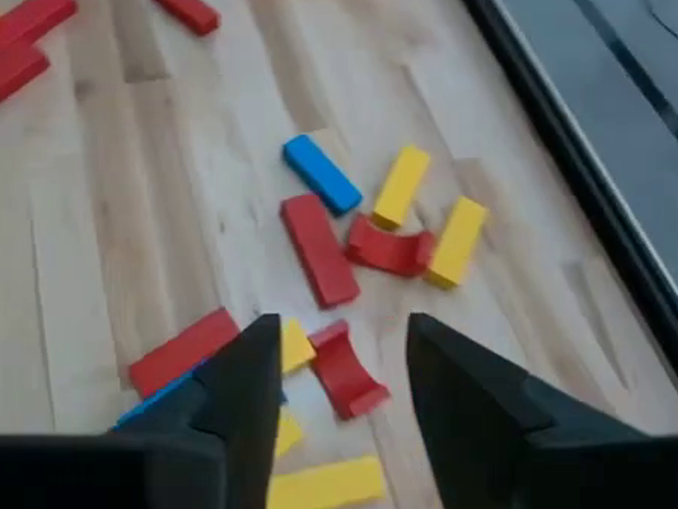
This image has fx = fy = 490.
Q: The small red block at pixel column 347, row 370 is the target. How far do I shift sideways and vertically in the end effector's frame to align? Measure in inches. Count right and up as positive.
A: [1.0, -5.6]
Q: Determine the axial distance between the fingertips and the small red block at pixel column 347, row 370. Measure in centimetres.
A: 19.6
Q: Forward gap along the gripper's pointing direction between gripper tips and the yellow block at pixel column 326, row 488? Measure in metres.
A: 0.137
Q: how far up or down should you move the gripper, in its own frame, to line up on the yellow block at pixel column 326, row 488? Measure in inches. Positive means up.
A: -7.4
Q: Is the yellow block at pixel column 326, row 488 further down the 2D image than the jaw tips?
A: yes
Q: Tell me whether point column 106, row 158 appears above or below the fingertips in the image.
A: above
